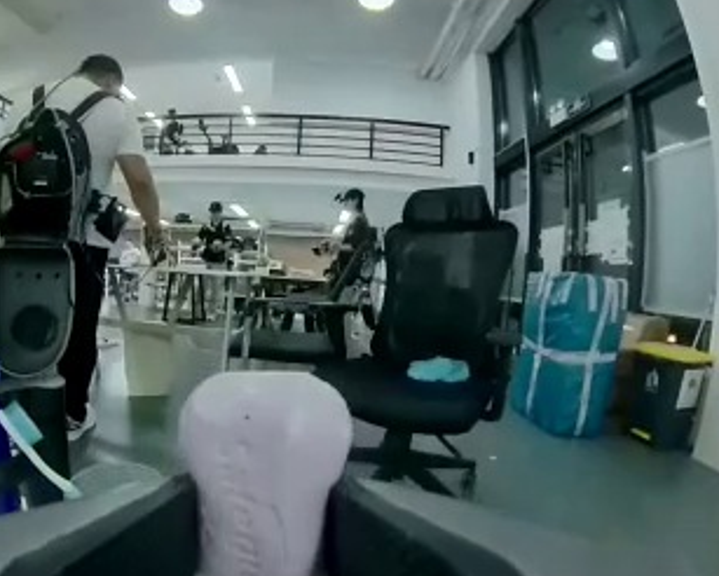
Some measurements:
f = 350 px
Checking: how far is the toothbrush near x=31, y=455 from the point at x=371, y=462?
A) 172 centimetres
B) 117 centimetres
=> B) 117 centimetres
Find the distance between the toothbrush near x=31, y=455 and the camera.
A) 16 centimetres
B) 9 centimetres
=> A) 16 centimetres
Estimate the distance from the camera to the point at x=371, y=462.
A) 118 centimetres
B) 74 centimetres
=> A) 118 centimetres
